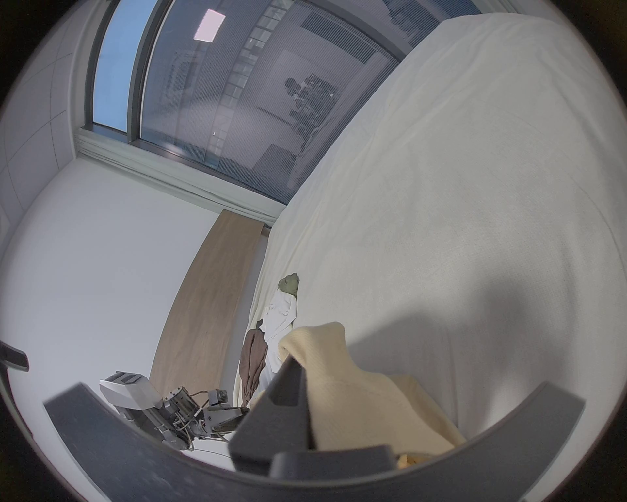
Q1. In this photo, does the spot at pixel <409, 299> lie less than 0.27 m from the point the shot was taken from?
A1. yes

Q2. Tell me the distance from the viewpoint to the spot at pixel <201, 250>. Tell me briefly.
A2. The depth of the spot at pixel <201, 250> is 1.061 m.

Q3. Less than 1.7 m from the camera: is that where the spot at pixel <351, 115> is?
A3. yes

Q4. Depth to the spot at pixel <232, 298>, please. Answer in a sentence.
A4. Seen from the camera, the spot at pixel <232, 298> lies at a depth of 1.012 m.

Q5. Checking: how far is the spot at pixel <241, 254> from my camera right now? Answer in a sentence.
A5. The camera depth at the spot at pixel <241, 254> is 1.199 m.

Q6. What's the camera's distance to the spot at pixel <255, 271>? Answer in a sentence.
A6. The spot at pixel <255, 271> has a depth from the camera of 1.249 m.

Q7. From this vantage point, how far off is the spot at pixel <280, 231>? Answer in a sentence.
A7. The estimated depth of the spot at pixel <280, 231> from the camera is 1.103 m.

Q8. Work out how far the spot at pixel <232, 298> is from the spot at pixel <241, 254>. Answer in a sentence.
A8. The spot at pixel <232, 298> and the spot at pixel <241, 254> sit about 0.337 m from each other.

